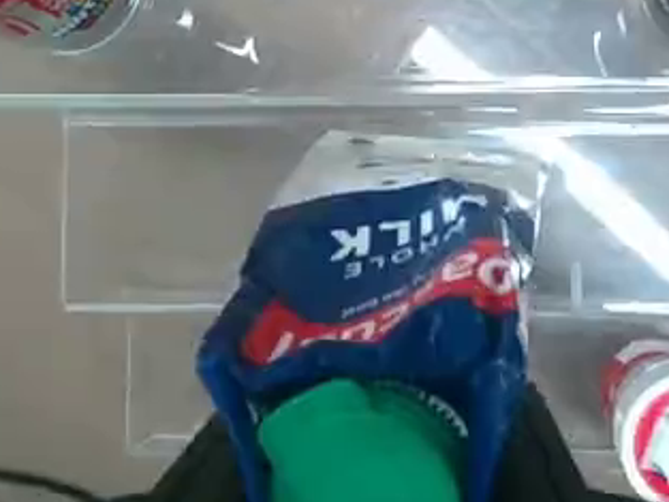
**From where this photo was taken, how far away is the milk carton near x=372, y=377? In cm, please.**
11.4

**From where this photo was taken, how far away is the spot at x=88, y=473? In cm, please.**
46.3

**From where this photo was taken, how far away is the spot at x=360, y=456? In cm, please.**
11.1

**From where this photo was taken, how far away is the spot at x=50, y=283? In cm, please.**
45.6

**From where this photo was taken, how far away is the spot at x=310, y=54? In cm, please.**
26.3

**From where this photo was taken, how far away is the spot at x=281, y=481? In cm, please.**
11.5

